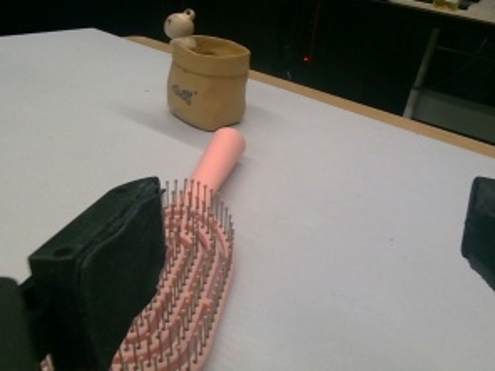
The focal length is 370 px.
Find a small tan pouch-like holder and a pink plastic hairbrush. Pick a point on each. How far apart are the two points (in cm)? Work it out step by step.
Small tan pouch-like holder: pixel (206, 82), depth ≈ 34.0 cm
Pink plastic hairbrush: pixel (168, 343), depth ≈ 16.3 cm
Difference in the image plane ≈ 16.1 cm
Depth difference = 34.0 − 16.3 = 17.7 cm
Total distance = √(difference in the image plane² + depth difference²) = √(16.1² + 17.7²) = 23.9 cm
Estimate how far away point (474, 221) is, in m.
0.089
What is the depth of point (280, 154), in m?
0.346
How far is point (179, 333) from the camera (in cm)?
16.9
